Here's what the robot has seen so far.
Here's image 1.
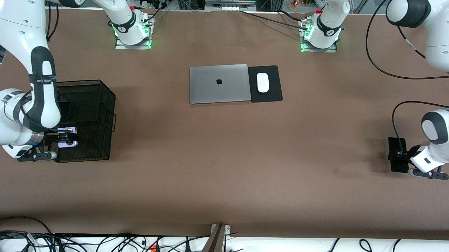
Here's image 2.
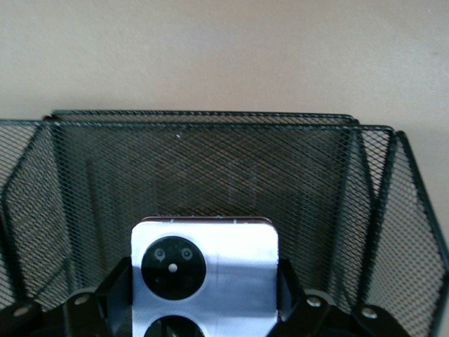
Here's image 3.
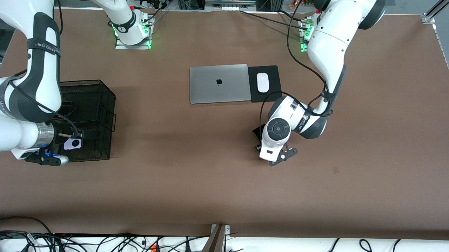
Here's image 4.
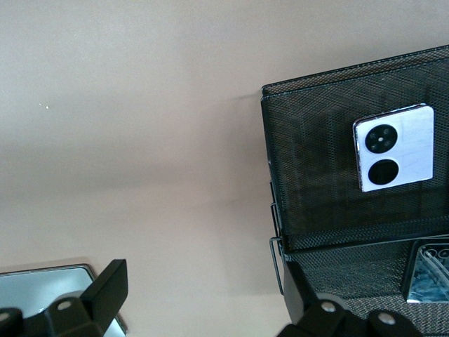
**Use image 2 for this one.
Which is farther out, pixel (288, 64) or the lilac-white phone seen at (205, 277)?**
Comparing pixel (288, 64) with the lilac-white phone seen at (205, 277), the object at greater depth is pixel (288, 64).

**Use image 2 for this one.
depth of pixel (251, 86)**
Pixel (251, 86) is at a depth of 20.9 cm.

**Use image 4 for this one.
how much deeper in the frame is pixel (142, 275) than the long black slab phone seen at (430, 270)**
Subtracting the depth of the long black slab phone seen at (430, 270) from that of pixel (142, 275) gives 24.4 cm.

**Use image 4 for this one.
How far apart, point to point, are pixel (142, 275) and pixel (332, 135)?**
The vector from pixel (142, 275) to pixel (332, 135) has a length of 42.8 cm.

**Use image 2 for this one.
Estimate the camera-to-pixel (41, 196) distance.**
Pixel (41, 196) is at a depth of 21.4 cm.

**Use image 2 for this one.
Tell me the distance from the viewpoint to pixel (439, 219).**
Relative to the camera, pixel (439, 219) sits at a depth of 23.2 cm.

